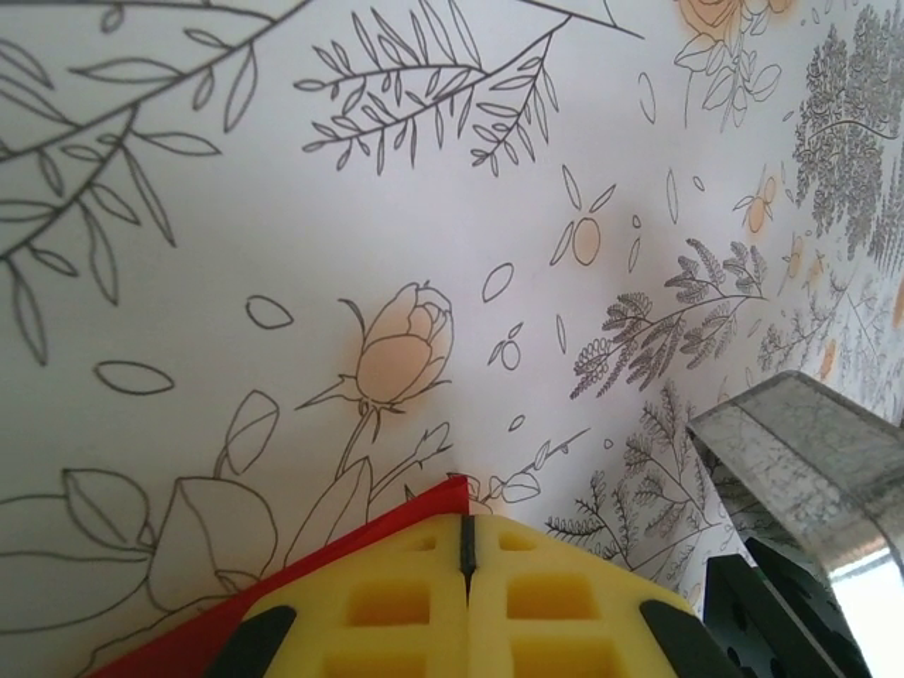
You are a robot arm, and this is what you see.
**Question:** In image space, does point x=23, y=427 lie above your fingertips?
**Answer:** yes

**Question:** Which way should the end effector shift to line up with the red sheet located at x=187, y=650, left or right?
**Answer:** left

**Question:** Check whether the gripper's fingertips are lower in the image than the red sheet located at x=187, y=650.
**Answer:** no

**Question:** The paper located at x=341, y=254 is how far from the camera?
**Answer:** about 0.070 metres

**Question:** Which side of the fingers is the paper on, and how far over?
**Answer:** left 0.017 metres

